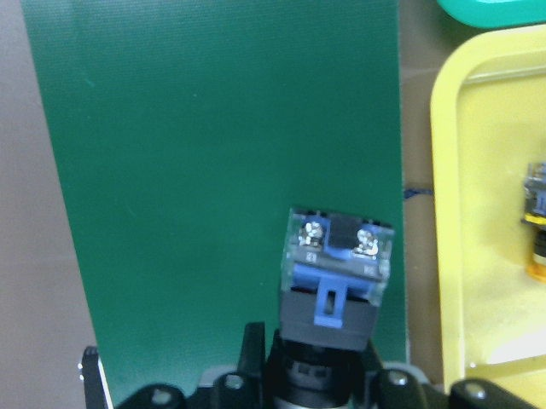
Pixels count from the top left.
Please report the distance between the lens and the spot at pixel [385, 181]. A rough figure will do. 18 centimeters
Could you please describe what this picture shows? A black gripper holds a blue and black electrical component with metal screws over a green mat, with a yellow tray to the right.
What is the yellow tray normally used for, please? Holding small items
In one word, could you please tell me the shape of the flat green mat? Rectangular
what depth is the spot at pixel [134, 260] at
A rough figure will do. 18 centimeters
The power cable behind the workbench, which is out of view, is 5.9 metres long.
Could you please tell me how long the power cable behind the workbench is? The power cable is 5.9 metres long.
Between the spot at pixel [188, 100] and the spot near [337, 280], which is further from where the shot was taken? the spot at pixel [188, 100]
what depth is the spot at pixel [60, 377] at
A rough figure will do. 26 centimeters
